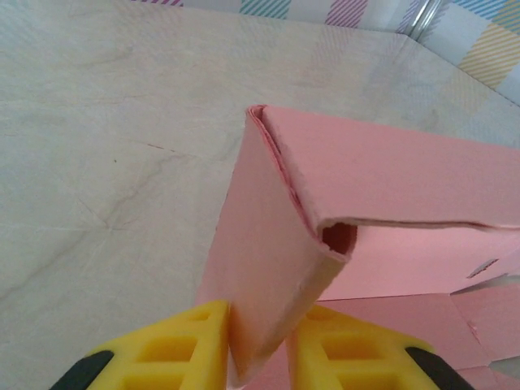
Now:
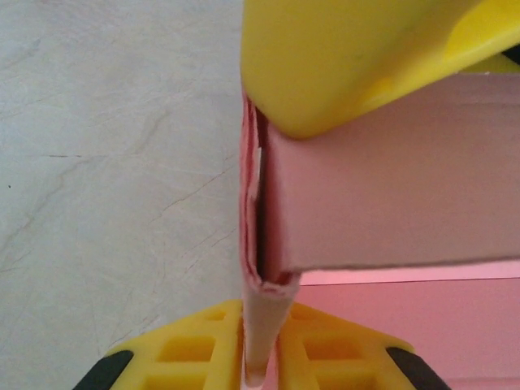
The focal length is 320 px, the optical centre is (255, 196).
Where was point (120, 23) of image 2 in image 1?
[199, 51]
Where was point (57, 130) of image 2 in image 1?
[152, 125]
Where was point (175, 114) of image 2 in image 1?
hidden
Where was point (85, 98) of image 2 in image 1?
[175, 105]
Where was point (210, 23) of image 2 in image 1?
[272, 72]
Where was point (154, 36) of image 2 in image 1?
[228, 71]
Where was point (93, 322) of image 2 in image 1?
[194, 287]
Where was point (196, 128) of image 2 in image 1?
hidden
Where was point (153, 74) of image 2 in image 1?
[229, 100]
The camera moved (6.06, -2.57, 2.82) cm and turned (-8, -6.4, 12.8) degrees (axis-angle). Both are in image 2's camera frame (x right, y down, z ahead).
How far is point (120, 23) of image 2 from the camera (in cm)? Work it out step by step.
In image 1: (199, 51)
Lens distortion: small
Without the rotation = (199, 51) rotated by (8, 6.4, -12.8) degrees = (195, 10)
Shift in x = 195 - 120 = 75 px
Pixels from centre = 195 - 255 = -60 px
Depth = (focal length * move right - pixels from centre * move ahead) / shift = (320 * 6.06 - (-60) * 2.82) / 75 = (1939.2 - (-169.2)) / 75 = 2108.4 / 75 = 28.1 cm
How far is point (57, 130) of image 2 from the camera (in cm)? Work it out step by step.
In image 1: (152, 125)
Lens distortion: small
Without the rotation = (152, 125) rotated by (8, 6.4, -12.8) degrees = (169, 101)
Shift in x = 169 - 57 = 112 px
Pixels from centre = 169 - 255 = -86 px
Depth = (focal length * move right - pixels from centre * move ahead) / shift = (320 * 6.06 - (-86) * 2.82) / 112 = (1939.2 - (-242.52)) / 112 = 2181.72 / 112 = 19.5 cm
